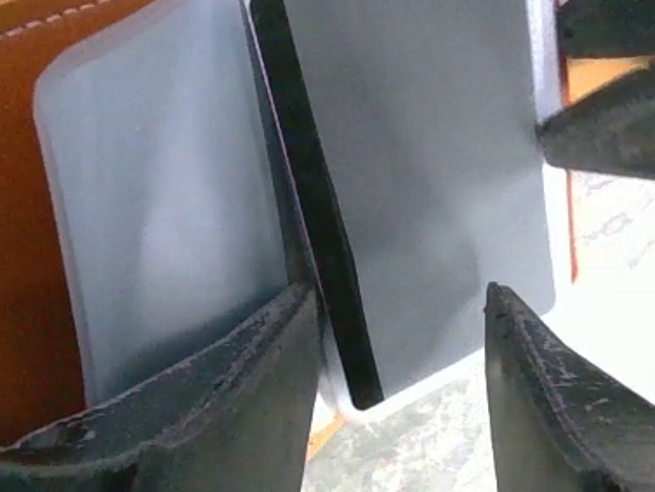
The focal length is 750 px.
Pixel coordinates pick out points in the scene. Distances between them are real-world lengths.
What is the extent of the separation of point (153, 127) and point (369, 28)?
4.1cm

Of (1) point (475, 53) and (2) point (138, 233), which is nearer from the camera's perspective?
(2) point (138, 233)

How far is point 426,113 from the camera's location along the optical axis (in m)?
0.140

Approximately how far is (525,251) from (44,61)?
0.333ft

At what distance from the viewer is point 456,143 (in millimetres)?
145

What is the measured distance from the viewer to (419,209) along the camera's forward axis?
0.477 ft

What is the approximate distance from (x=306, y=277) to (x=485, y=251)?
0.040 m

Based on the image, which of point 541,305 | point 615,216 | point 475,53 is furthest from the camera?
point 615,216

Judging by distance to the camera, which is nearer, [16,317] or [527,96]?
[16,317]

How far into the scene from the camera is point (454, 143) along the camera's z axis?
0.145 m

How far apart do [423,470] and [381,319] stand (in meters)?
0.070

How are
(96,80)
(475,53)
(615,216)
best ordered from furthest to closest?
(615,216)
(475,53)
(96,80)

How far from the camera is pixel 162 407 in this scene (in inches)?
3.46

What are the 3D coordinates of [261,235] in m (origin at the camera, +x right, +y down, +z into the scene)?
(-0.011, -0.002, 0.132)

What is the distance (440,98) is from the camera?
140 mm

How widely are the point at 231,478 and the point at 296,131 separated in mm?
62

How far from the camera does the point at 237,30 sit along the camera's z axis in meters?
0.121

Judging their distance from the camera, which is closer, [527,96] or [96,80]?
[96,80]

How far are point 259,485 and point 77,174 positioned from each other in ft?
0.168

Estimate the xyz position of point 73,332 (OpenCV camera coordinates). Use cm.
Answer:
(-4.0, 1.4, 12.6)

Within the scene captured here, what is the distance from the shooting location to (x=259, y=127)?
127 millimetres

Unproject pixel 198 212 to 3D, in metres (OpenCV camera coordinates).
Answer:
(-0.020, -0.006, 0.125)

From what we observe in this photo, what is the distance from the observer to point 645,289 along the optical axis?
228mm
